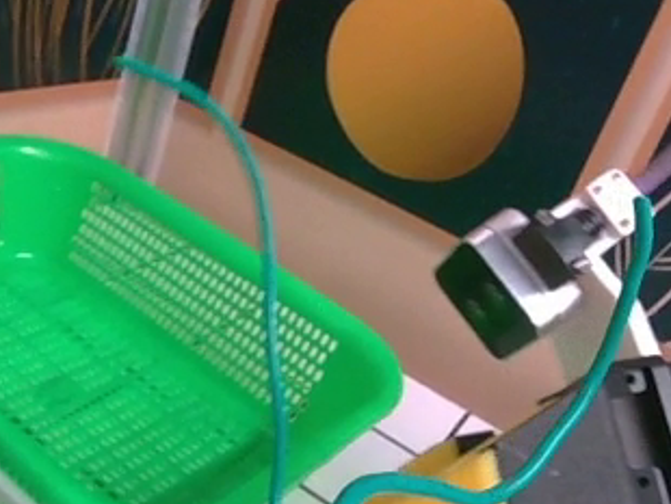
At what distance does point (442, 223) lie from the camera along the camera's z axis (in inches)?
29.68

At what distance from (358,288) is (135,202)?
0.794ft

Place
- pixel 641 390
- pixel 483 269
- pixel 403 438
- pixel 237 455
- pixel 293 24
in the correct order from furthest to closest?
pixel 293 24 > pixel 403 438 > pixel 237 455 > pixel 483 269 > pixel 641 390

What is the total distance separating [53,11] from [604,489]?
634 mm

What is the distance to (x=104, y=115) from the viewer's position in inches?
32.57

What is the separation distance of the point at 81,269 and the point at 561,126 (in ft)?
1.314

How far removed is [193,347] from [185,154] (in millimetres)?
284

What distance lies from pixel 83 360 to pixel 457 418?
0.992 feet

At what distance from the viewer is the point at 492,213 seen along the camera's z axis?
0.731m

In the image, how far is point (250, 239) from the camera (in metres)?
0.846

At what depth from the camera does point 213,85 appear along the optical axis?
32.53 inches

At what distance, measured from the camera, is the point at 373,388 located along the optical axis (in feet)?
1.757

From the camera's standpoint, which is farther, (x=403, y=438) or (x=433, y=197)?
(x=433, y=197)

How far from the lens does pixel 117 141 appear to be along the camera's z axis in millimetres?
854

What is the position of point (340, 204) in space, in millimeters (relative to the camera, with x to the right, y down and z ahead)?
(5, -44, 794)

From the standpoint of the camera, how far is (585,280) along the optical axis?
279mm

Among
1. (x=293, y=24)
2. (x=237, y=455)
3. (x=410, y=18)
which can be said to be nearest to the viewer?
(x=237, y=455)

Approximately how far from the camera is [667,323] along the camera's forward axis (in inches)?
27.02

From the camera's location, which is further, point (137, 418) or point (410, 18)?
point (410, 18)

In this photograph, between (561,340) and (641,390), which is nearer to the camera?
(641,390)

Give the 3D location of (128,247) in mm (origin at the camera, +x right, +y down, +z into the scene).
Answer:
(-160, -3, 659)

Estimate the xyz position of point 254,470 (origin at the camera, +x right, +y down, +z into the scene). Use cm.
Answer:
(-5.3, 14.3, 56.0)

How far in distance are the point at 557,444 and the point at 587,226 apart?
9.5 cm
